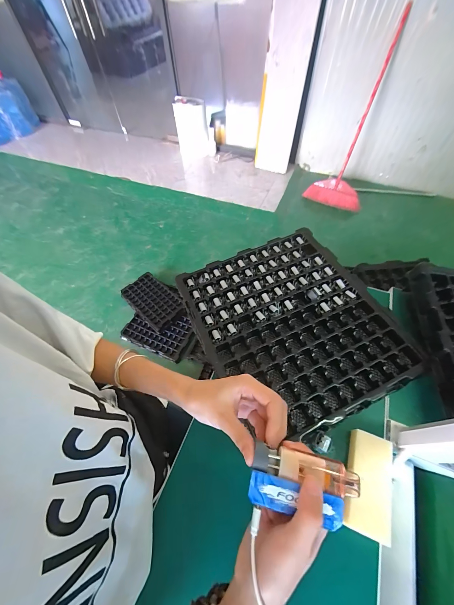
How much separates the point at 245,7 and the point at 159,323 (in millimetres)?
1825

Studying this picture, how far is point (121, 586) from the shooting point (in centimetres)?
25.4

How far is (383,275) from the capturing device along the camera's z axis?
27.08 inches

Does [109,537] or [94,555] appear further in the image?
[109,537]

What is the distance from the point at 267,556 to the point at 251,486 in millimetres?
47

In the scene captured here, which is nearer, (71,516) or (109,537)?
(71,516)

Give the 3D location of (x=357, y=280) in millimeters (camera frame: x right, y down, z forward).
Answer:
(280, -48, 509)

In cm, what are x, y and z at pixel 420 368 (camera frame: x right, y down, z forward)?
(33.1, 11.2, 40.5)

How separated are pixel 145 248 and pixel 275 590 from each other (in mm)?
1824

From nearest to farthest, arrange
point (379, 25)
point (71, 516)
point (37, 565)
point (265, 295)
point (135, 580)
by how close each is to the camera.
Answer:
1. point (37, 565)
2. point (71, 516)
3. point (135, 580)
4. point (265, 295)
5. point (379, 25)

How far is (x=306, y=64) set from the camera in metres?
1.517

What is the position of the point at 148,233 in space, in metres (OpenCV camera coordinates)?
(-0.630, -0.556, 1.912)

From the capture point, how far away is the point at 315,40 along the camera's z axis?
1367 millimetres

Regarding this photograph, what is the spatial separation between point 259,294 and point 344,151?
7.244 ft

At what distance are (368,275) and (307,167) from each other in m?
2.047

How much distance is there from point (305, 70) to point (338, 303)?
1.884 metres

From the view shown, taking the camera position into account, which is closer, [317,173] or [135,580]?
[135,580]

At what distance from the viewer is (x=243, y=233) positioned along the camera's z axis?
1.758 meters

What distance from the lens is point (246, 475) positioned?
364 millimetres

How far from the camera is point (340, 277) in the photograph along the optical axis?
51.9 cm

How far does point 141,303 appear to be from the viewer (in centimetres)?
137.1

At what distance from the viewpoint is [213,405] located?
258mm

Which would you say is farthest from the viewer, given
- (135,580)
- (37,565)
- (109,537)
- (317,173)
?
(317,173)
